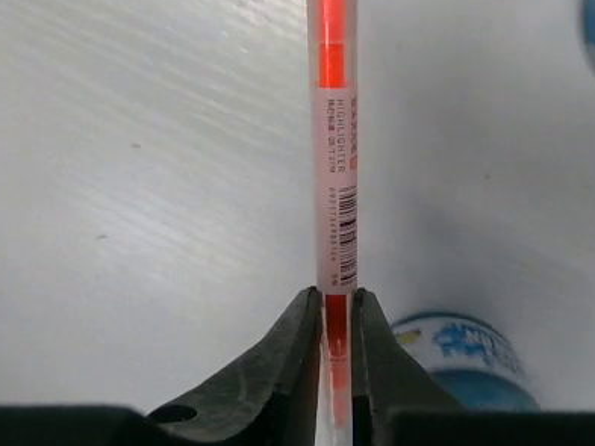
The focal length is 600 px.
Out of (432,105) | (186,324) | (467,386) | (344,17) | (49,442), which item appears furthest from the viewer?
(186,324)

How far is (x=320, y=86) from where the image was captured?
12.1cm

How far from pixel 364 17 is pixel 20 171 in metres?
0.125

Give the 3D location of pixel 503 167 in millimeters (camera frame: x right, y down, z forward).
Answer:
(69, -19, 194)

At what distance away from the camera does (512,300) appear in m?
0.207

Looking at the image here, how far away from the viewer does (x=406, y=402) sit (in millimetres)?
79

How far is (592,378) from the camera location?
0.702 feet

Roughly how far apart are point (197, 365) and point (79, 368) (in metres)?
0.045

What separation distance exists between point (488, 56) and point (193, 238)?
116mm

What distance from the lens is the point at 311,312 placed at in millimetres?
126

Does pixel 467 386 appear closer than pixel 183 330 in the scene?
Yes

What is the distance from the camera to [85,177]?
0.208 meters

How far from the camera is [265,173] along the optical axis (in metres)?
0.202

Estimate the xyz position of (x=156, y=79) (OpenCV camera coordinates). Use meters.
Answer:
(-0.044, -0.046, 0.196)

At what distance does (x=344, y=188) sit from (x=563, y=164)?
4.05 inches

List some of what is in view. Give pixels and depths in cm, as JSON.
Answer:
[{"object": "thin orange pen", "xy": [332, 144], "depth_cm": 12.3}]

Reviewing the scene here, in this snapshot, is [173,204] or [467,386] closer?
[467,386]

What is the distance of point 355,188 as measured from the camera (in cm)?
12.9
